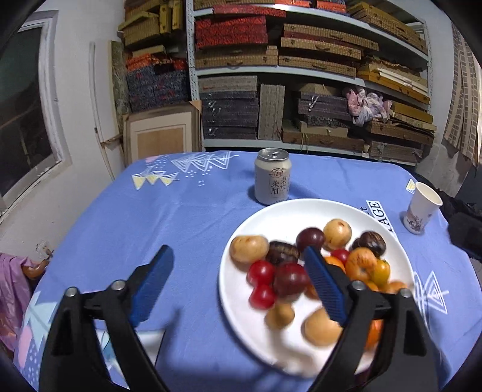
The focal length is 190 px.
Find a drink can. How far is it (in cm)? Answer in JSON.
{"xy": [271, 163], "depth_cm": 28.9}
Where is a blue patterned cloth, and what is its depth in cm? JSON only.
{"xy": [186, 202], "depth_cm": 34.5}
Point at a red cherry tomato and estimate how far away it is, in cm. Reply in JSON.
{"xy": [263, 297], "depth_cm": 16.3}
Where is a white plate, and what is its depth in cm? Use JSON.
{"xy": [285, 349], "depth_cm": 12.8}
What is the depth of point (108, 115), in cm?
104.3
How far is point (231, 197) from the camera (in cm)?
35.3
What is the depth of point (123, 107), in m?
1.158
